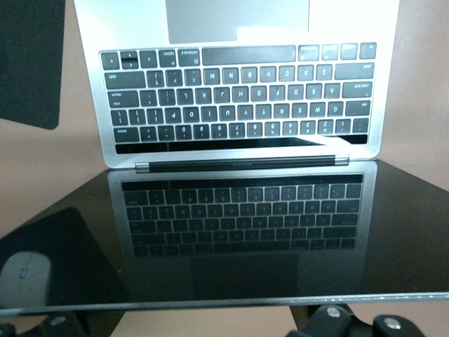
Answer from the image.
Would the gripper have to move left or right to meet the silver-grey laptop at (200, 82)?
left
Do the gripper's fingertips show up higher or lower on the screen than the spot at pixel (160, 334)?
higher
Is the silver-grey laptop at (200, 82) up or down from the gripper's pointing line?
up
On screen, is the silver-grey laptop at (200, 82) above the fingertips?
yes
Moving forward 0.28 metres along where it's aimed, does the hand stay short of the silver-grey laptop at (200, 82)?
no
